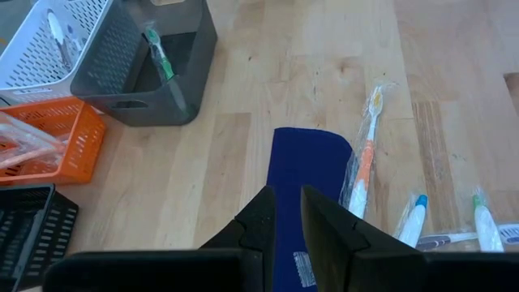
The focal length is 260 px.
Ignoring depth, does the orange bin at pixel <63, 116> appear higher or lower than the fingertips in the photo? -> Higher
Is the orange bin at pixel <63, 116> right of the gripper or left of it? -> Left
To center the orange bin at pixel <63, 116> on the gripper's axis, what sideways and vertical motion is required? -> Left: 292 mm, then down: 27 mm
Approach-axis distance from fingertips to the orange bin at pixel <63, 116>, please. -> 264 mm
